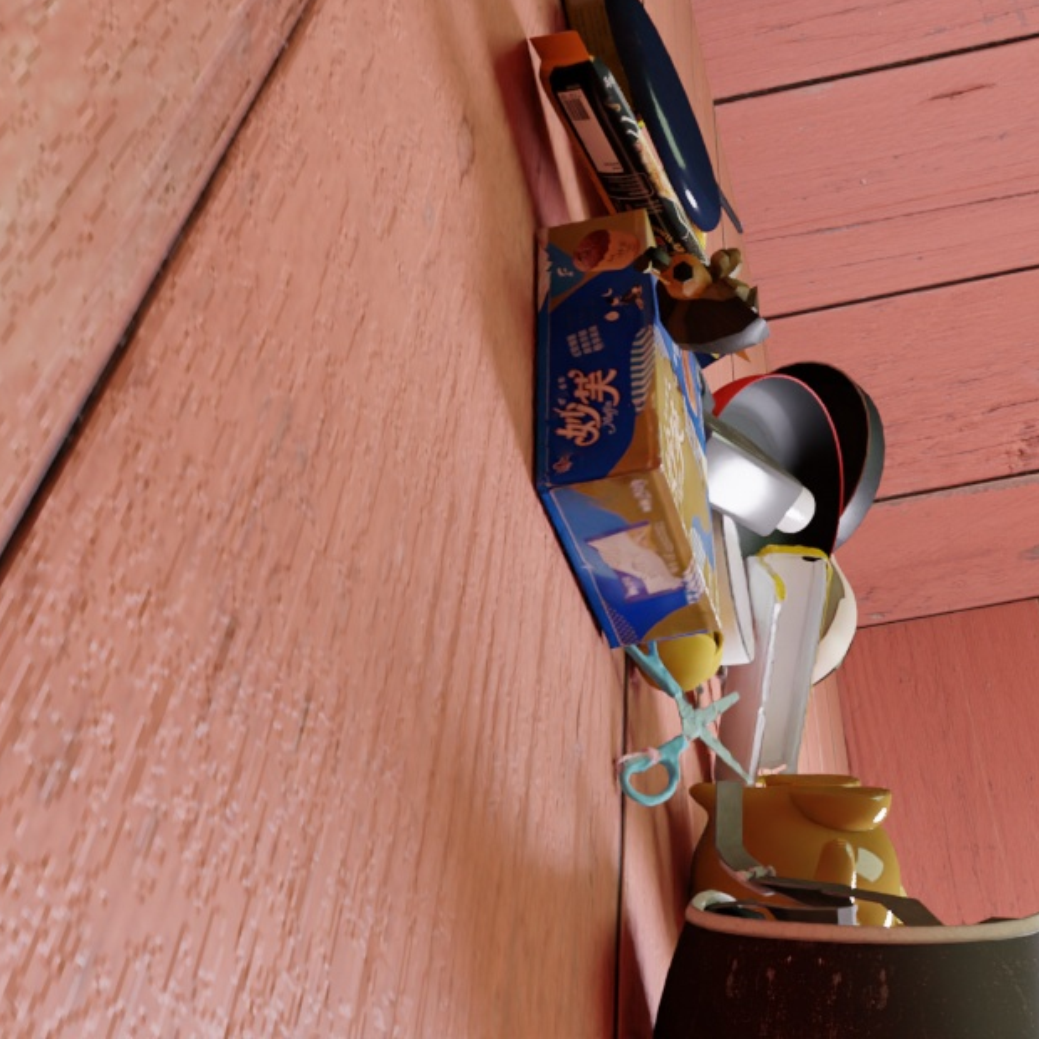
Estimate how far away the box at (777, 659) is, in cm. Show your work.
Edge pixels: (797, 545), (756, 775)
Real size ≈ 18.2 cm
Size in the image = √((797 - 756)² + (775 - 545)²) = 234 px
Focal length ≈ 1540 px
Depth = focal length × real size / size in the image = 1540 × 18.2 / 234 = 119.8 cm
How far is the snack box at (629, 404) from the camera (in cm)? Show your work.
Edge pixels: (593, 218), (643, 645)
Real size ≈ 24.9 cm
Size in the image = √((643 - 593)² + (645 - 218)²) = 430 px
Depth = focal length × real size / size in the image = 1540 × 24.9 / 430 = 89.2 cm
